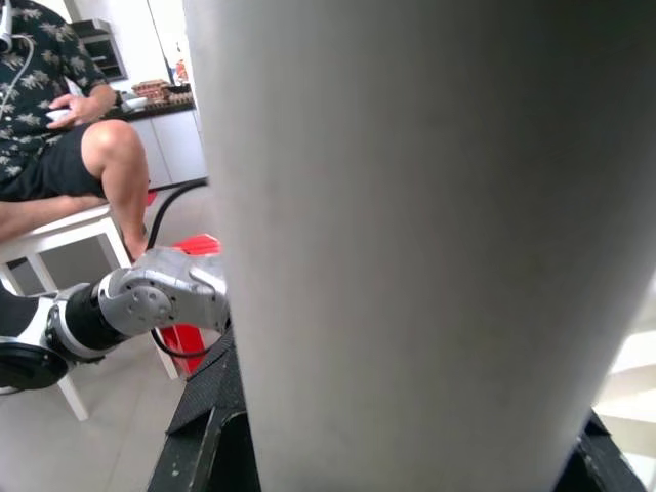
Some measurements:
Compared with pixel (93, 192), is pixel (201, 409) closer to the camera?
yes

Guess how far the person at pixel (63, 122) is from the lens. Round it.
About 125 centimeters from the camera.

Is it pixel (589, 68) or pixel (47, 376) that's farther from the camera?
Pixel (47, 376) is more distant.

I'm trying to figure out if pixel (221, 390) or pixel (545, 139) is closer to the camera. Which?
The closer one is pixel (545, 139).

Not the pixel distance, the real one: how far is pixel (350, 306) from the person at pixel (63, 122)? Round it.
It comes to 149 centimeters.

Length of the straight line joining pixel (93, 192) and pixel (589, 68)? Round it.
Estimated: 138 centimeters.

